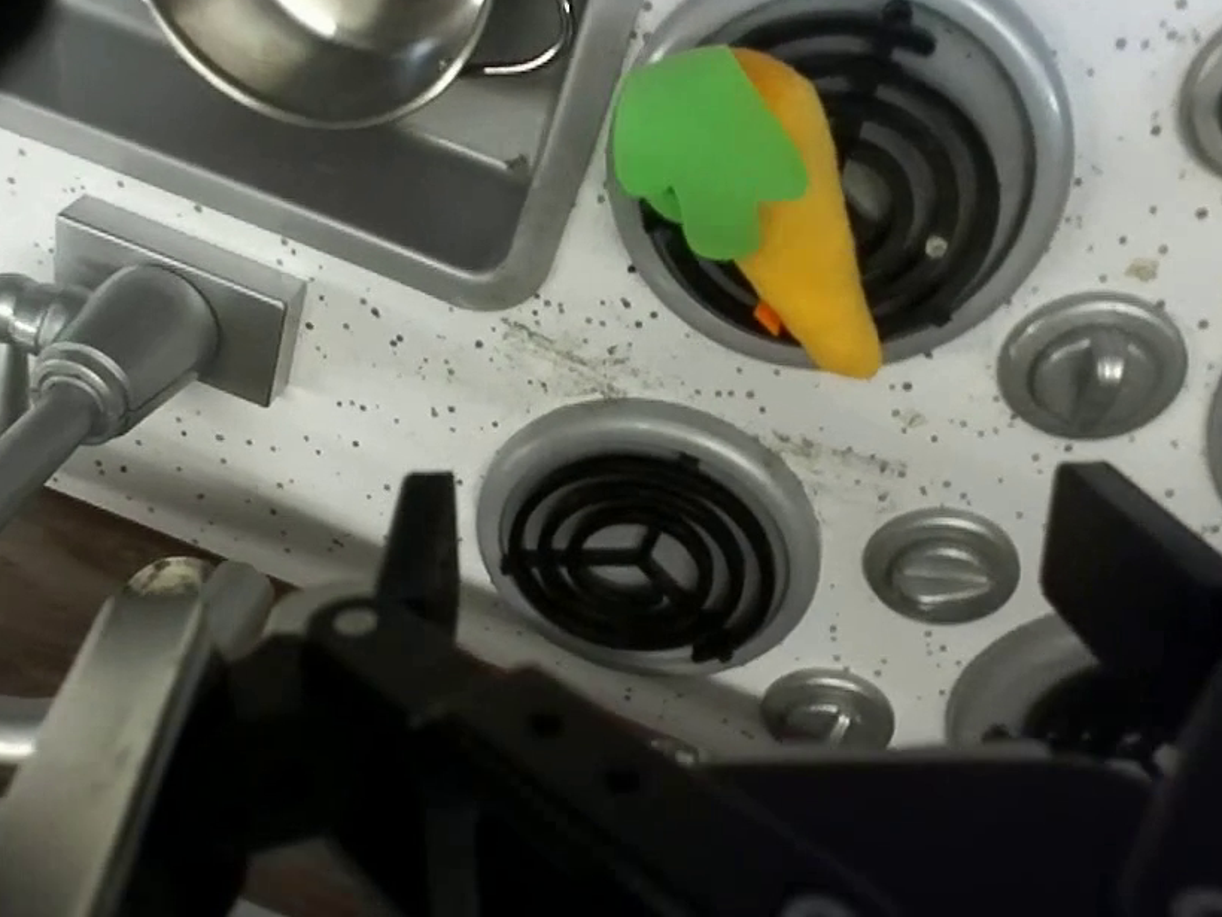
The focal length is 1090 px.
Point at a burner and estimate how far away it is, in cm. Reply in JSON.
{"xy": [637, 549], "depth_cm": 42.2}
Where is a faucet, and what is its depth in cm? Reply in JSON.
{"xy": [100, 352], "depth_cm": 36.1}
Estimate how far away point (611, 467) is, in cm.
40.0
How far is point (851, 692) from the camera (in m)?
0.448
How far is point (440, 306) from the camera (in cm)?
39.6
